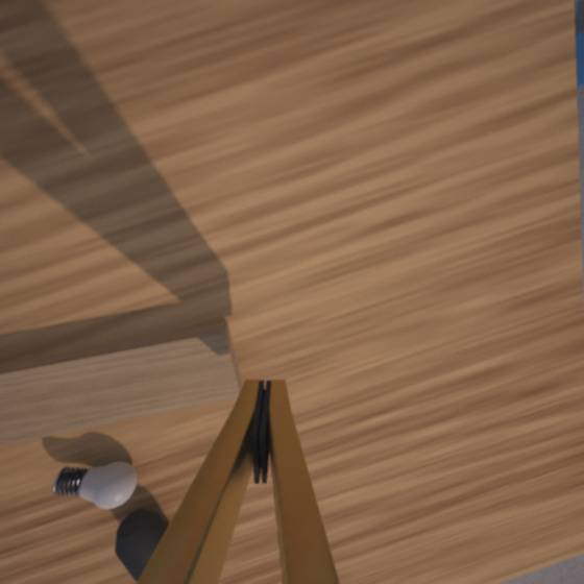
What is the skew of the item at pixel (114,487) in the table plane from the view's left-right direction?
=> About 12°.
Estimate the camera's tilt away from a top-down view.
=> About 16°.
